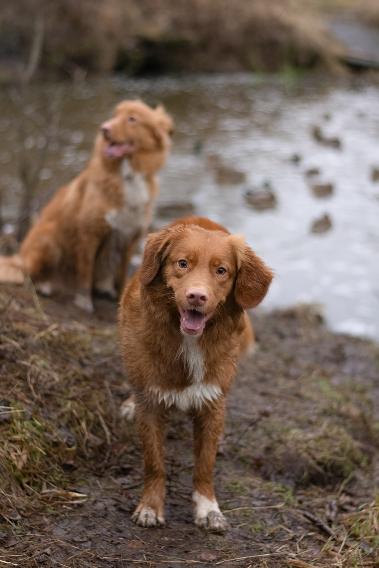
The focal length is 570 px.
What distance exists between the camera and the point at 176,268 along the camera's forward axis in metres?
2.94

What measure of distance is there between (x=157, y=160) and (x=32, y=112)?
31.4 feet

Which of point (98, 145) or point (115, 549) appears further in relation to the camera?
point (98, 145)

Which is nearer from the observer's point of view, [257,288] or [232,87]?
[257,288]

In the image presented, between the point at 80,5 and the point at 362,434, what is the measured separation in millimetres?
22827

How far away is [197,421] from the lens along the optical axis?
130 inches

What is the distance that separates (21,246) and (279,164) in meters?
7.94

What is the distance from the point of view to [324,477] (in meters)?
4.07

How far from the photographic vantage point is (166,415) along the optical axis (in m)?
3.33

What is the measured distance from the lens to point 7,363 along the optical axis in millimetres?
3668

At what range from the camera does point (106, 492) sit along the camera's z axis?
131 inches

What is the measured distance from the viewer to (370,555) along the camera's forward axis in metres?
3.14

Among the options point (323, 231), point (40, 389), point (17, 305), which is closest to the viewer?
point (40, 389)

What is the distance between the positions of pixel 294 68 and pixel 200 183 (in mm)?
18242

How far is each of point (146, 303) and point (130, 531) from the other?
4.04 feet

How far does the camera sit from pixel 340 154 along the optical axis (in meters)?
14.3

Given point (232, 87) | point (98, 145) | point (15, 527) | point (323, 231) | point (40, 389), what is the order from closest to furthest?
point (15, 527), point (40, 389), point (98, 145), point (323, 231), point (232, 87)

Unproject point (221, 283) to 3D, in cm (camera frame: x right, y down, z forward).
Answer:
(17, 0, 294)

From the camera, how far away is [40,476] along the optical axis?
126 inches

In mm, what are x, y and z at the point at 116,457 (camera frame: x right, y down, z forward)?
(-465, 1111, 3656)

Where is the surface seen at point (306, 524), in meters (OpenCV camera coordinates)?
(0.70, 1.44, 3.41)

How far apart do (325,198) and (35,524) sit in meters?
9.72

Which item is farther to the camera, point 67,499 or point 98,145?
point 98,145
